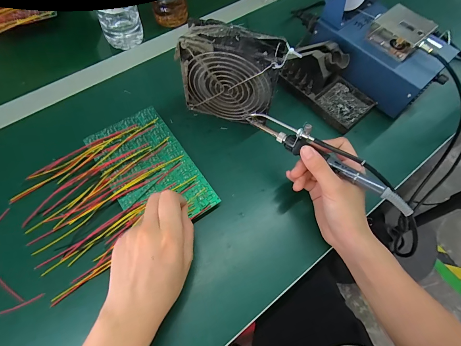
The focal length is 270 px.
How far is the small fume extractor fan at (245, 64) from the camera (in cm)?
35.3
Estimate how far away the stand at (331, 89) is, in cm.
39.9
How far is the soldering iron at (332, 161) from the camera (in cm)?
30.0
